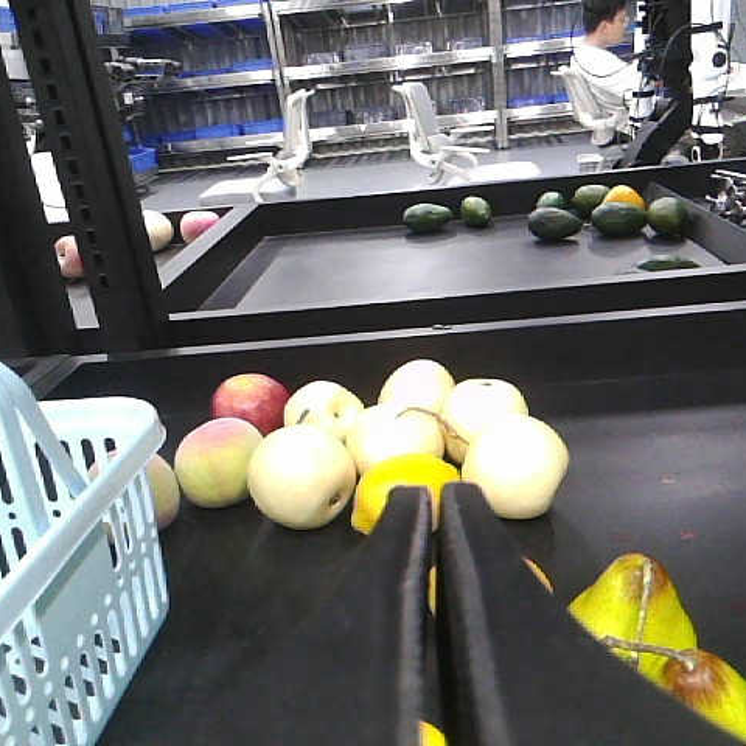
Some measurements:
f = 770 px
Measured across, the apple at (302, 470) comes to 0.082 metres.
